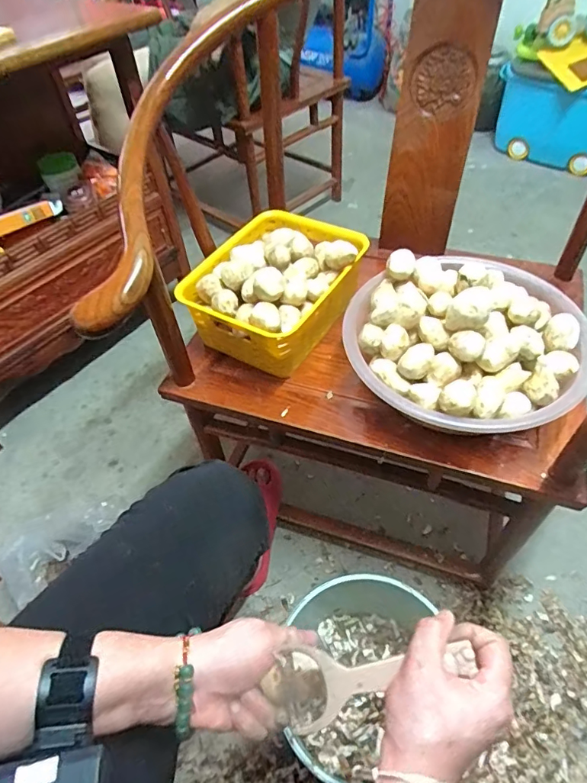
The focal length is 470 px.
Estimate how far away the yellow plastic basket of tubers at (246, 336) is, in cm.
71.2
